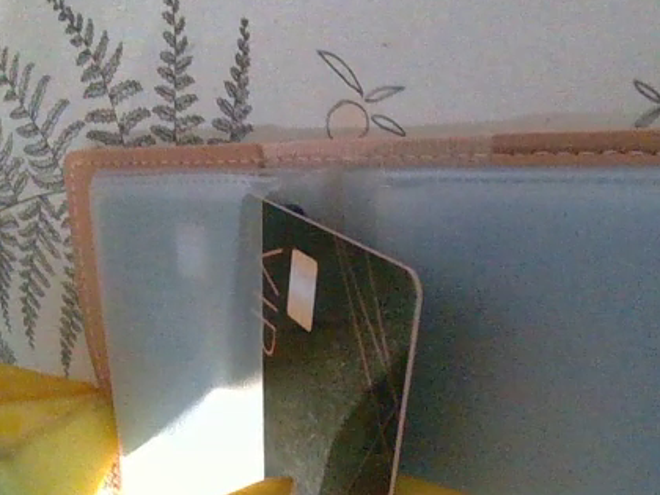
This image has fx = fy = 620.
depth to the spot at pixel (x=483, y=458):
0.10 m
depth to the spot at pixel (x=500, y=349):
0.10 m
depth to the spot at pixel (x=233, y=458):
0.13 m
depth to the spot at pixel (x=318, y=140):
0.11 m
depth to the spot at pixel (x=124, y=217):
0.14 m
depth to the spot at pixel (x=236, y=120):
0.12 m
